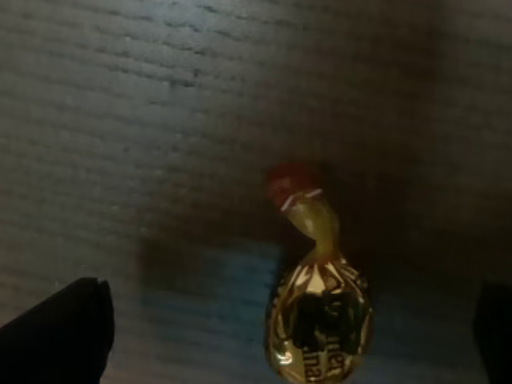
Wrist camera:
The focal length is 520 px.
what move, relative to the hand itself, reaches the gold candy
Right by 3 millimeters; down by 4 millimeters; back by 3 millimeters.
